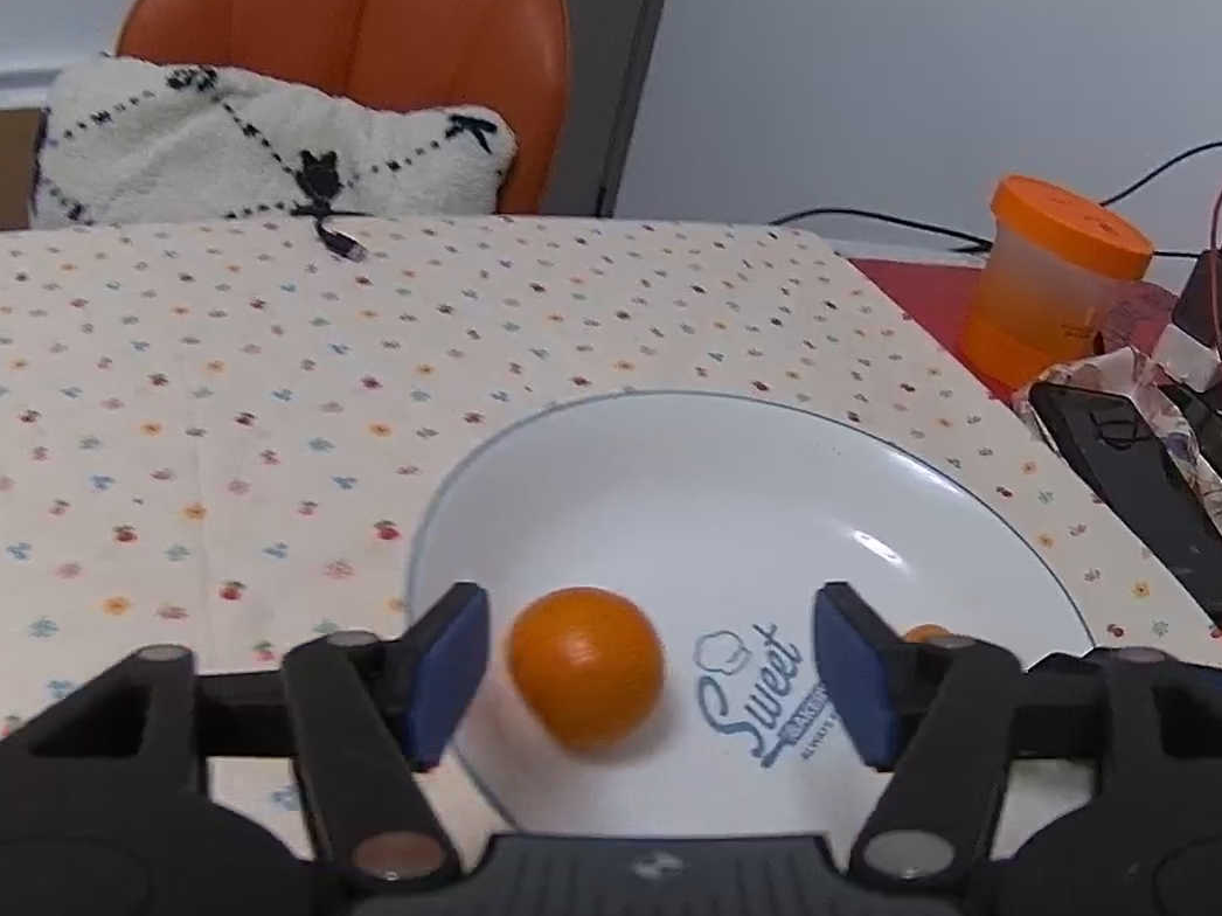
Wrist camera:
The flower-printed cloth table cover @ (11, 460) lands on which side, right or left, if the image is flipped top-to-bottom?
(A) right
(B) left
B
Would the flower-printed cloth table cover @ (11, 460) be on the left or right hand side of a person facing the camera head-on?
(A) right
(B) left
A
